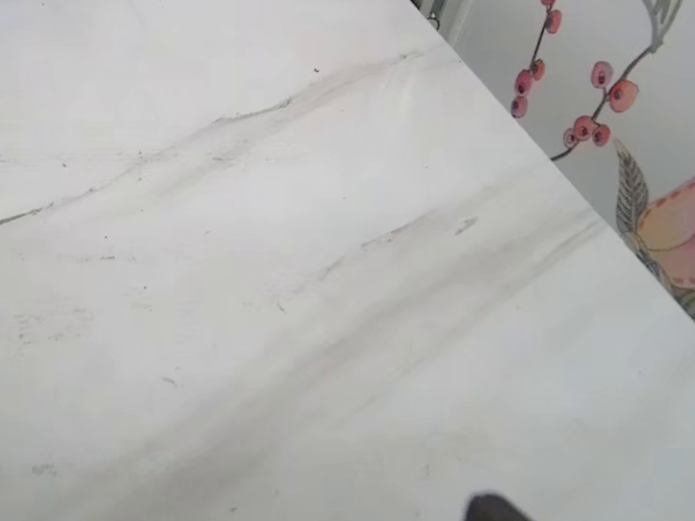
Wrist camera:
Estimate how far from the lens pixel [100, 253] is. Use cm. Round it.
24 cm.

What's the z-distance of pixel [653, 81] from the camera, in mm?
389 mm.

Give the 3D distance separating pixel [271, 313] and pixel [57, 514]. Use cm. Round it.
10 cm.

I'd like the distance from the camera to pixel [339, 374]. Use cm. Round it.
24 cm.

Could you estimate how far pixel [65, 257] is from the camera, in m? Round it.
0.23 m.

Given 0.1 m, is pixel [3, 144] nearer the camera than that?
No.

